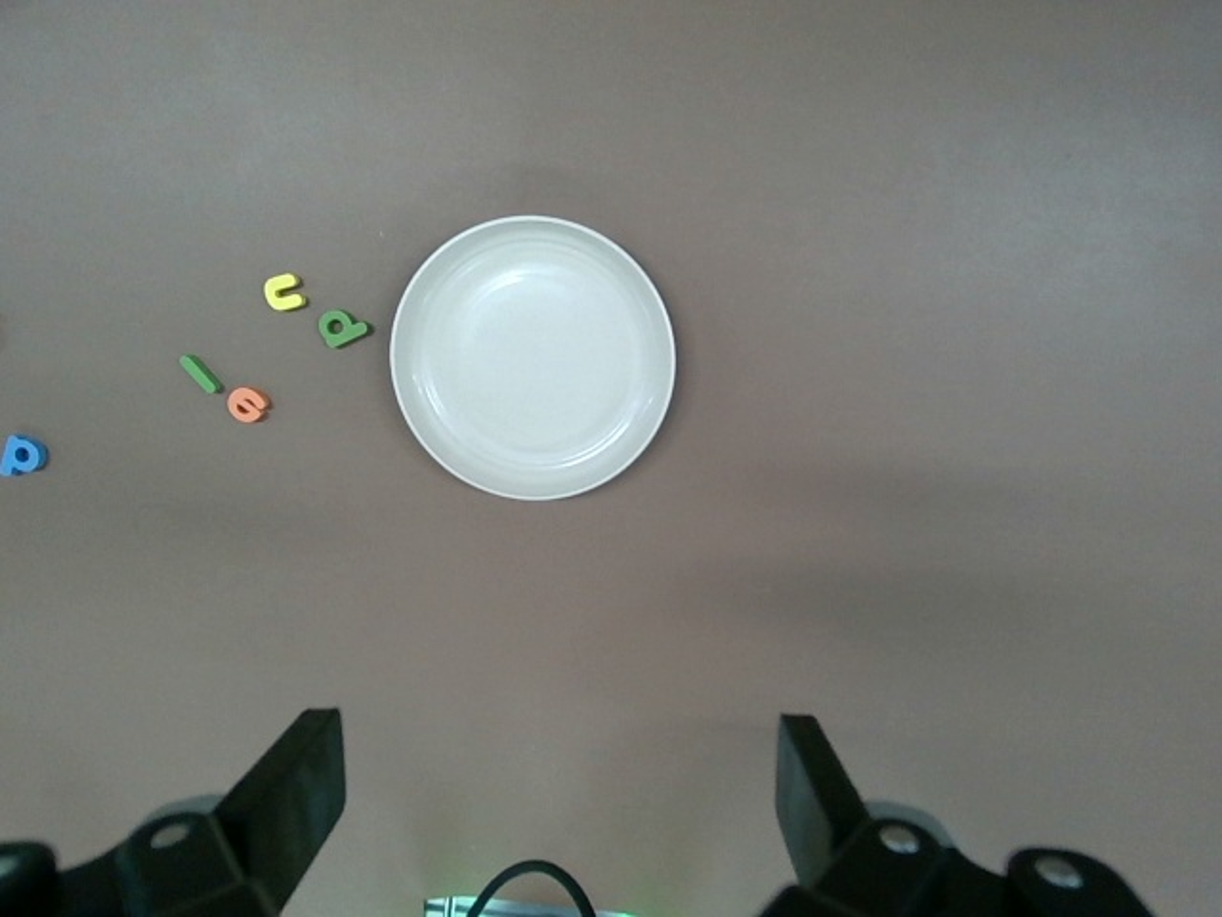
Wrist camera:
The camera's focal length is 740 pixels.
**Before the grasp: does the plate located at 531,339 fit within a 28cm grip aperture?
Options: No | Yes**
Yes

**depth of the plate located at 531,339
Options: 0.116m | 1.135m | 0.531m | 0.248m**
0.531m

